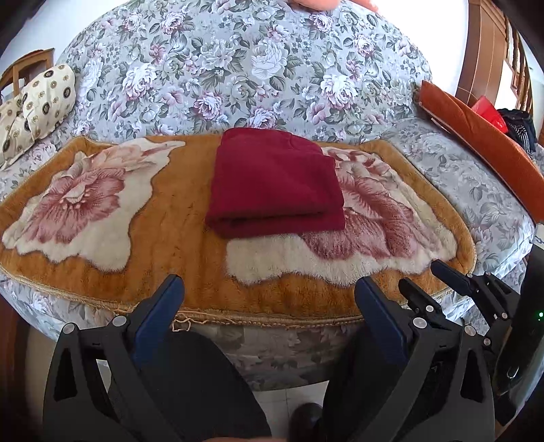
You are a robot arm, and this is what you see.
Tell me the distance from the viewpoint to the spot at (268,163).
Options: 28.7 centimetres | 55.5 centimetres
28.7 centimetres

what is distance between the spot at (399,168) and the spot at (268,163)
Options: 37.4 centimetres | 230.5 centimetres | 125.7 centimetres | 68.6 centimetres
37.4 centimetres

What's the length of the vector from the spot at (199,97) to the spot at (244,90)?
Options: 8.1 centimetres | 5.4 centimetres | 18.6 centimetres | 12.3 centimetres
12.3 centimetres

